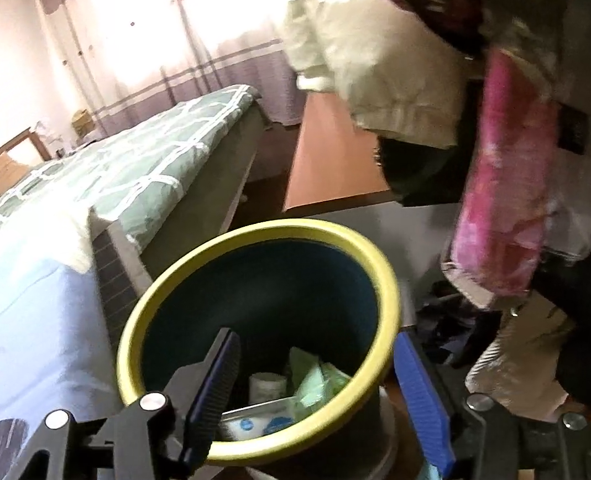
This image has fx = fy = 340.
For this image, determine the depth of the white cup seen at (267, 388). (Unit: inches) Close to 15.2 in.
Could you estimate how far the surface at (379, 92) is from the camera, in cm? It's roughly 21.6 cm from the lens.
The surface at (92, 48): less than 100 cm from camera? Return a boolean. false
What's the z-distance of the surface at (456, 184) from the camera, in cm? Depth: 34.7 cm.
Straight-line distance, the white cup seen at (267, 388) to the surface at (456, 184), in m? I get 0.328 m.
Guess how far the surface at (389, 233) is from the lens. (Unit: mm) That's 618 mm.
